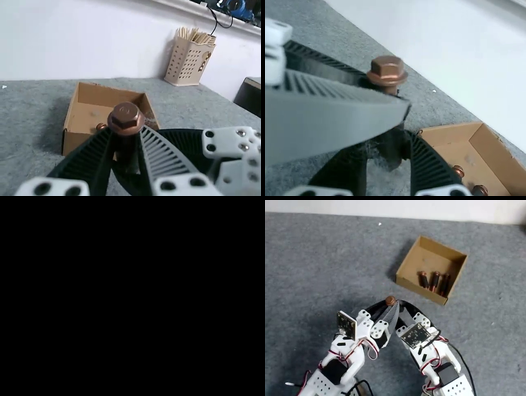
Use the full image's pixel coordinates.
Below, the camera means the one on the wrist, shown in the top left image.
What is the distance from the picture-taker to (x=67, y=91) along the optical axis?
43.6 centimetres

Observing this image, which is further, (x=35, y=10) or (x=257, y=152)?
(x=35, y=10)

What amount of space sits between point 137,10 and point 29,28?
10.98 inches

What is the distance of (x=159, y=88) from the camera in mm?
596

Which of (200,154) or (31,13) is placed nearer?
(200,154)

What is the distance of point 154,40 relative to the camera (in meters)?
0.60

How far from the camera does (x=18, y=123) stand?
1.007 feet

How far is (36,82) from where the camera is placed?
17.20 inches

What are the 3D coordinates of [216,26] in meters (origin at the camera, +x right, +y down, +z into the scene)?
(0.336, -0.280, 0.719)

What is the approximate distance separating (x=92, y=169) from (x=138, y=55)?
53.7 cm

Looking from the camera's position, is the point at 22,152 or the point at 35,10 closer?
the point at 22,152

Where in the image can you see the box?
(71,123)

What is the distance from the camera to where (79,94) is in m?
0.39

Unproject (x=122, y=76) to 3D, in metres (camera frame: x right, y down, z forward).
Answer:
(-0.027, -0.069, 0.599)

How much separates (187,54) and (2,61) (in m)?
0.52

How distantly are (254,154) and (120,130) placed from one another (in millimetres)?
76

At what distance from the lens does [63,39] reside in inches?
17.31

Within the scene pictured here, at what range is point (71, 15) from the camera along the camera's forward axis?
423mm
